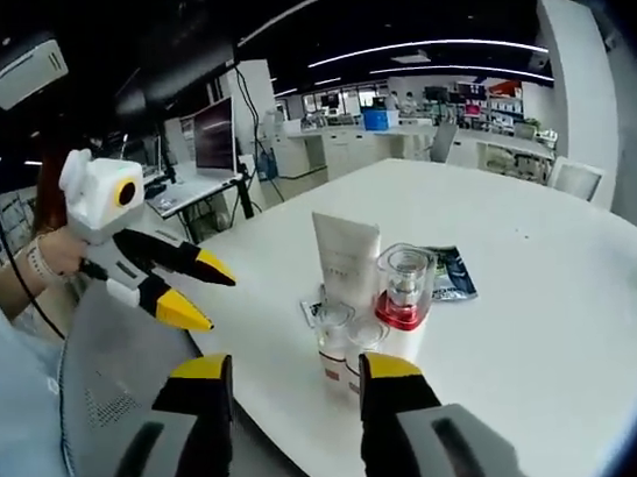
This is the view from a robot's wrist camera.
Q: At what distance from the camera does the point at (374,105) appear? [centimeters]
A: 494.7cm.
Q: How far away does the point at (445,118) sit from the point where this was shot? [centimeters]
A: 383.7cm.
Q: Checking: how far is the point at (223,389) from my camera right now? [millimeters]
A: 72mm.
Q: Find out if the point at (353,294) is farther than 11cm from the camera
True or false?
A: True.
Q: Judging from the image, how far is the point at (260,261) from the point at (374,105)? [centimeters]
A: 561.5cm.
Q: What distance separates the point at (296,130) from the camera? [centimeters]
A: 350.2cm.
